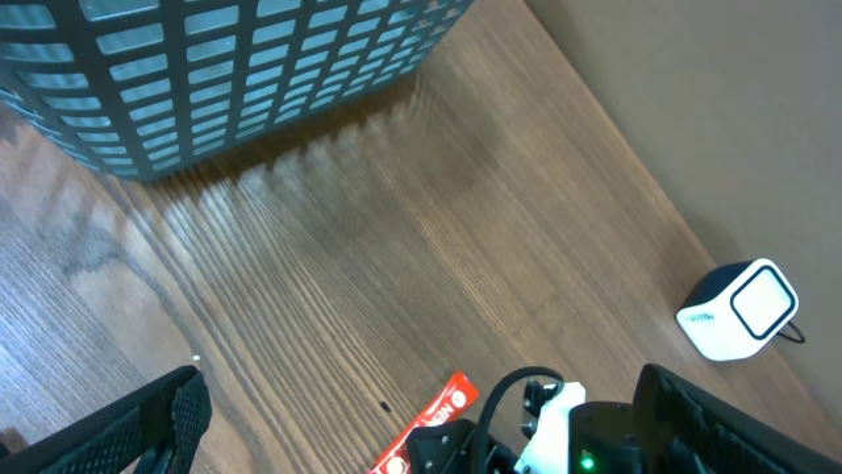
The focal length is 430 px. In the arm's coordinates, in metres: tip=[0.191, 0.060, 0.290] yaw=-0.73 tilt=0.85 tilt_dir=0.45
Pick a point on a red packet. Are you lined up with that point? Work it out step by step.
Red packet: pixel (457, 395)
Going straight down, the gripper lands at: (277, 376)
Error right in the picture ≈ 0.170 m
Error up in the picture ≈ -0.016 m
Picture right, in the arm's axes = (cos(yaw), sin(yaw)) = (cos(-0.73), sin(-0.73)) = (0.745, -0.667)
Picture up, in the arm's axes = (-sin(yaw), cos(yaw)) = (0.667, 0.745)
Move = error right × picture right + error up × picture up = 0.170 × (0.745, -0.667) + (-0.016) × (0.667, 0.745) = (0.116, -0.125) m
Target = tip + move = (0.191, 0.060) + (0.116, -0.125) = (0.307, -0.065) m
Distance to move = √(0.116² + (-0.125)²) = 0.171 m
Lined up (within 0.02 m)? 0.171 ≥ 0.02, so no
